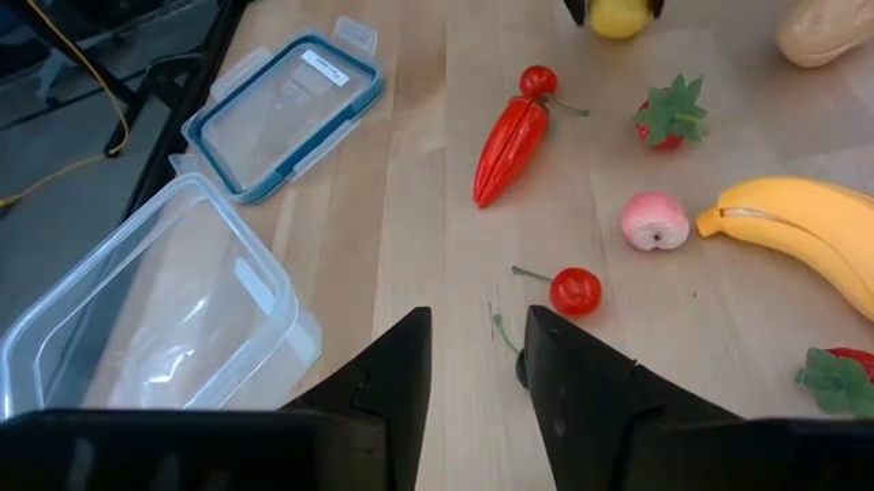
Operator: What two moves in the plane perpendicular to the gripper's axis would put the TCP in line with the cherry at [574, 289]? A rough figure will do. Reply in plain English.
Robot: Go 55 mm to the right and 38 mm down.
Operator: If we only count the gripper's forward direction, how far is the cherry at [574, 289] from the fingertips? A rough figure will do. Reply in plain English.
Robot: 103 mm ahead.
